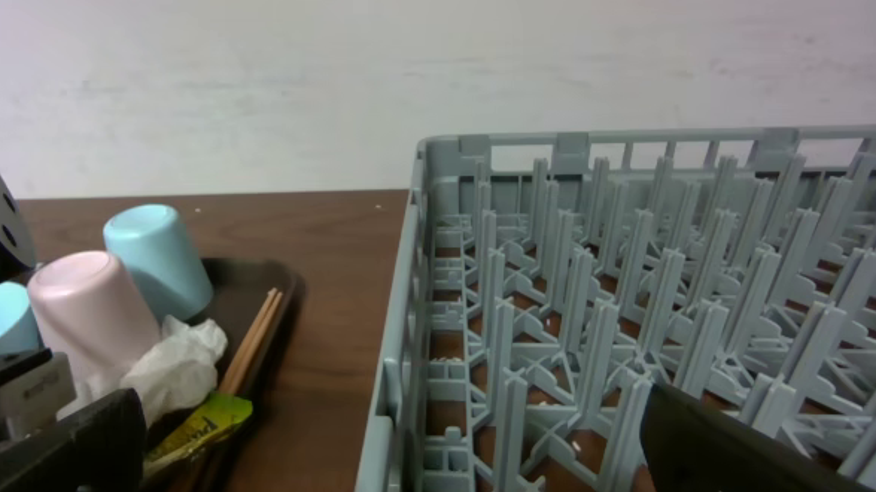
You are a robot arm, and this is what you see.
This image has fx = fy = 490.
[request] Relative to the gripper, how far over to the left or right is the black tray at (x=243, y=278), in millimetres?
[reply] 145 millimetres left
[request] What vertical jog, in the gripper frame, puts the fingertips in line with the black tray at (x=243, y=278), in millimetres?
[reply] 139 millimetres down
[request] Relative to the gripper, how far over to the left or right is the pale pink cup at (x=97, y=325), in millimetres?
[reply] 196 millimetres left
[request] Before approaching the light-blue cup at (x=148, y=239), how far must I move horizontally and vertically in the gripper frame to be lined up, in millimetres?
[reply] 190 millimetres left, 72 millimetres down
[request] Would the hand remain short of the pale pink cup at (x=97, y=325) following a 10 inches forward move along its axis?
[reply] No
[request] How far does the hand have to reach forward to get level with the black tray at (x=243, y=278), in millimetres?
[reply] 328 millimetres
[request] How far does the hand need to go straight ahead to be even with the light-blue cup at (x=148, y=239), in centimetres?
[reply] 26.3 centimetres
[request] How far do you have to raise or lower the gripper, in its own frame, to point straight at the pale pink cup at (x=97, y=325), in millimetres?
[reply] 103 millimetres down
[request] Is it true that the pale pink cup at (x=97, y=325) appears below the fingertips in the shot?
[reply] No
